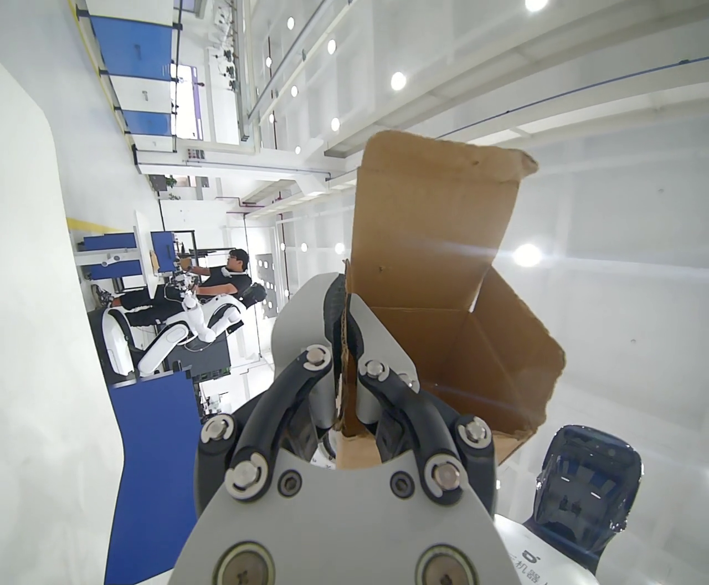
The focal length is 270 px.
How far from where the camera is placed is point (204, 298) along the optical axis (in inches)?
96.61

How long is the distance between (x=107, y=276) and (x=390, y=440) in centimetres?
308.9

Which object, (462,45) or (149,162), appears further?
(149,162)

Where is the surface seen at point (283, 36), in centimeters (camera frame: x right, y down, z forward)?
(-123.8, -525.1, 497.9)

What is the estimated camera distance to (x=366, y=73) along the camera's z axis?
499.2 centimetres

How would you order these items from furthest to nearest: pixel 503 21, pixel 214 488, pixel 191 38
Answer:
1. pixel 191 38
2. pixel 503 21
3. pixel 214 488

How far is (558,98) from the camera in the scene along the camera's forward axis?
354.1cm

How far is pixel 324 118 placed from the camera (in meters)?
6.262

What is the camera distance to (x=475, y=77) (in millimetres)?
4180

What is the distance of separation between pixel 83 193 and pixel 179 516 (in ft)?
10.519

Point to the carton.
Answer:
(432, 220)

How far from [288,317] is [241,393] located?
7.928 metres

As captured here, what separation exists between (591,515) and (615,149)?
5264 millimetres

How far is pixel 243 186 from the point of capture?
7119 millimetres

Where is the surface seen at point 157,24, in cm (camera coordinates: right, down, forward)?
(-225.4, -328.6, 282.0)

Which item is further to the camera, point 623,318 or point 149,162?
point 149,162

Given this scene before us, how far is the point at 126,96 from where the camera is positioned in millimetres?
3807

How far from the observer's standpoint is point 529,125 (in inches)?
155.27
